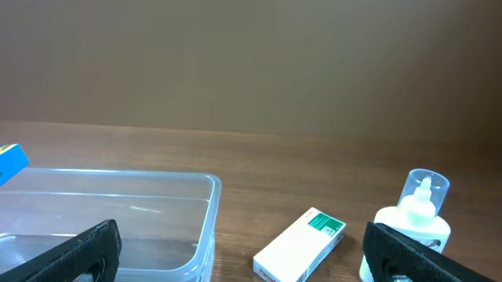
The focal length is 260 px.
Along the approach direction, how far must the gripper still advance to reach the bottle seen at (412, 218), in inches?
4.1 in
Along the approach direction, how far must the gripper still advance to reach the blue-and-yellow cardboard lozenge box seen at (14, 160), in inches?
6.6 in
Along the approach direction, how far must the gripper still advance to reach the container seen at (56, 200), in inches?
7.3 in
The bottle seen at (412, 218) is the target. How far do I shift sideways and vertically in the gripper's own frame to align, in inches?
right: 5.7 in / down: 3.3 in
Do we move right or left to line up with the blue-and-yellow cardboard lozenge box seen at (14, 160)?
left
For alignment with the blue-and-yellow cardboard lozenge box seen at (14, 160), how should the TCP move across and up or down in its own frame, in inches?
left: 10.2 in / down: 2.6 in
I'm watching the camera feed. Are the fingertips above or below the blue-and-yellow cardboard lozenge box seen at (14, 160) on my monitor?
below
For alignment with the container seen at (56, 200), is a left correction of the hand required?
yes
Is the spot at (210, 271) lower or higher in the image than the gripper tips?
lower
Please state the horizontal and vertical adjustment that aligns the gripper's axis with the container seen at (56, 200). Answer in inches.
left: 9.7 in / down: 5.2 in
